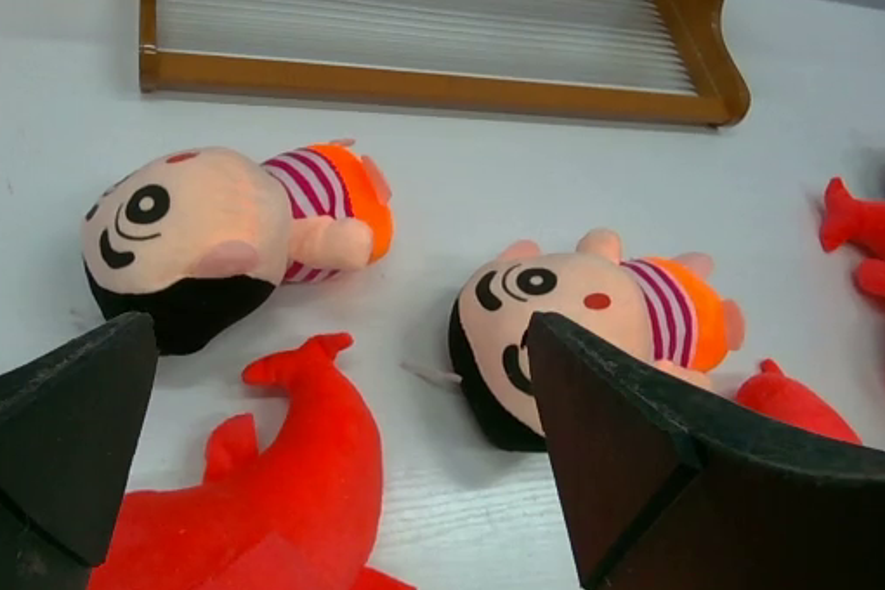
<question>right of the claw: the red fish at column 242, row 564?
1) No
2) Yes</question>
<answer>1)</answer>
<question>please estimate depth for the red fish at column 242, row 564
1) 0.173 m
2) 0.256 m</question>
<answer>2)</answer>
